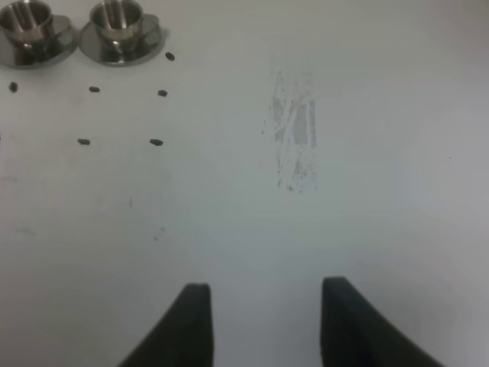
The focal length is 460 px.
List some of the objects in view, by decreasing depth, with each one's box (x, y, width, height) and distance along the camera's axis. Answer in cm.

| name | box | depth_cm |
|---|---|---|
| metal saucer | [79, 15, 85, 52] | 53.5 |
| metal cup | [90, 0, 54, 53] | 53.3 |
| metal saucer | [0, 15, 76, 54] | 53.2 |
| metal cup | [0, 0, 54, 52] | 52.8 |

